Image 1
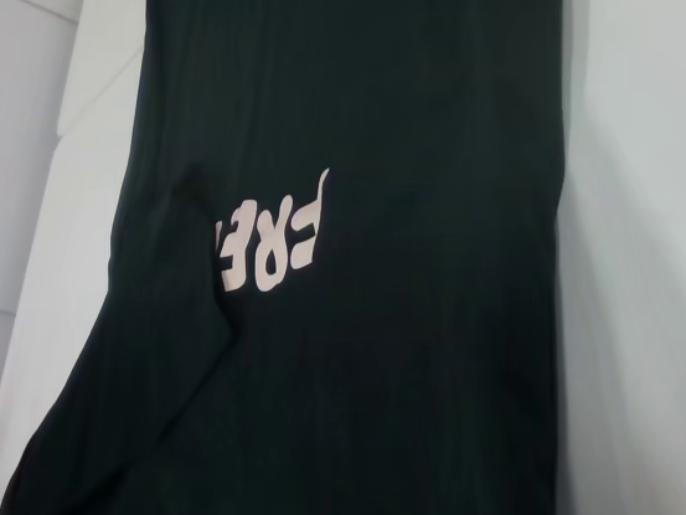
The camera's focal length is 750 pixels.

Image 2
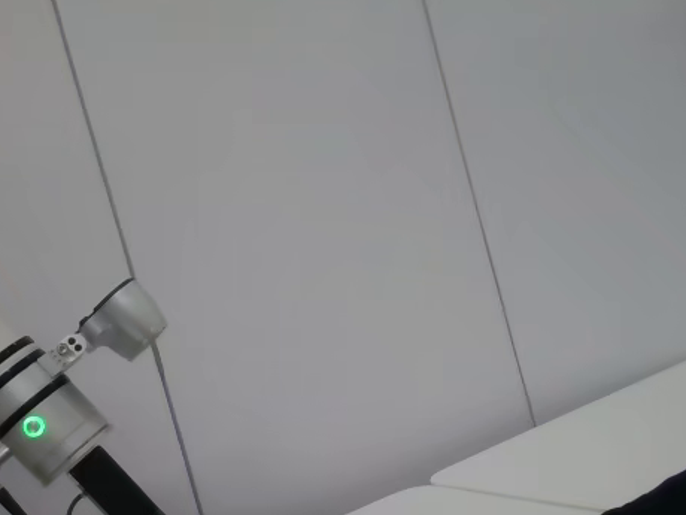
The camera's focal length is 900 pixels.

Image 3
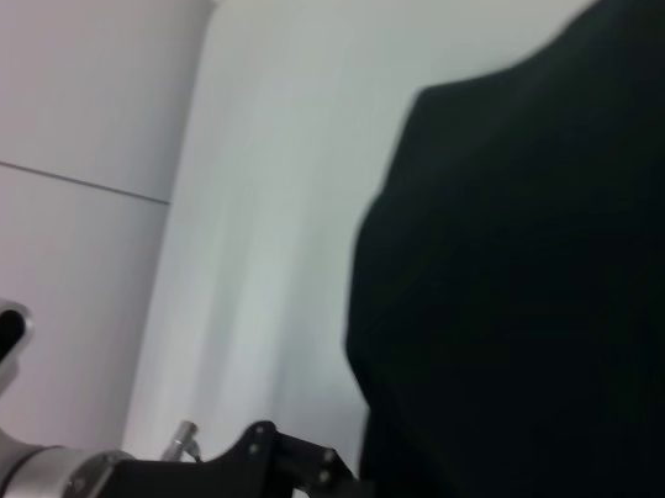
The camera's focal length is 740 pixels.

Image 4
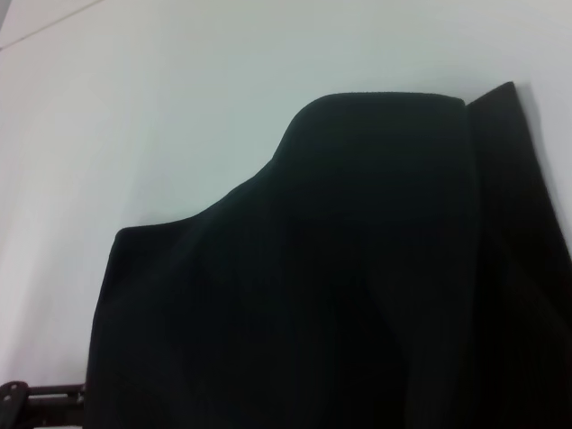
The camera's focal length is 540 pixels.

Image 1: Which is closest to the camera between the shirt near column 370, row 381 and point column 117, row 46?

shirt near column 370, row 381

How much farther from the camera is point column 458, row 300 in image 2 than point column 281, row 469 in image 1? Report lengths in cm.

67.4

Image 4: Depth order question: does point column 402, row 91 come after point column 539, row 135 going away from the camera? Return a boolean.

true

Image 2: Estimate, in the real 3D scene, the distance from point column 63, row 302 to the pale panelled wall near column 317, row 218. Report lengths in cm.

26.9

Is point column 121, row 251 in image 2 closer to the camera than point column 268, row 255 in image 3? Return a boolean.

false

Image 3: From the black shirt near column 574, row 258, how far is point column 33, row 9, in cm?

69.8

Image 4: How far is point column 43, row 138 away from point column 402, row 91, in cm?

39.4

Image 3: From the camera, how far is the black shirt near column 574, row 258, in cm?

26.4

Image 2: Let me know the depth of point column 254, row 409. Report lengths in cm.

88.5

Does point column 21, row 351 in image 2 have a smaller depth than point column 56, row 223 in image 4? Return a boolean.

false

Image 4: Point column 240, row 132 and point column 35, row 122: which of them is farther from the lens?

point column 35, row 122

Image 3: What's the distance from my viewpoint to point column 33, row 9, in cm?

78.5

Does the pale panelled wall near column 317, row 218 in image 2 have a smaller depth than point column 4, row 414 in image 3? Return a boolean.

false

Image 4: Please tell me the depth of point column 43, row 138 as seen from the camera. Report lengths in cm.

54.2

